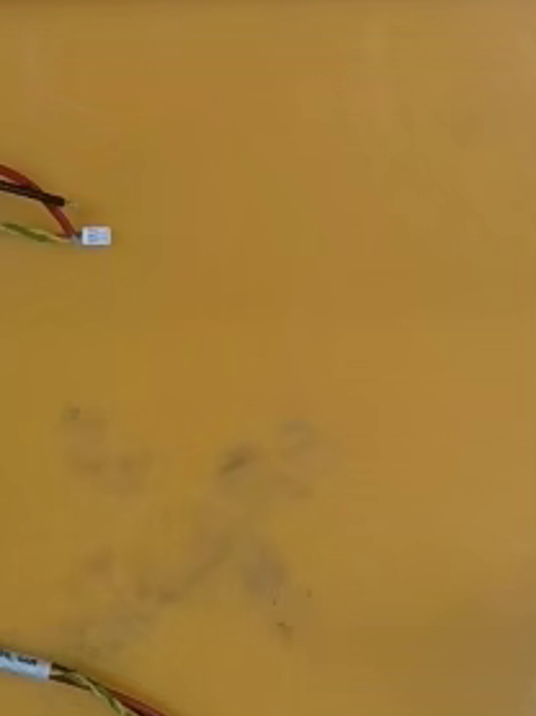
Prompt: Camera distance of the point at column 96, row 441 in meters? A rough figure will do.
Response: 0.22 metres

Prompt: In this picture, how far from the camera is the point at column 155, row 137 in meters? A rough figure will do.
Response: 0.21 metres

Prompt: i need the depth for the point at column 300, row 593
Use meters. A rough figure will do.
Response: 0.24 metres

Prompt: From this vantage point, how far off is the point at column 282, row 184 in meters? A rough figure will do.
Response: 0.22 metres

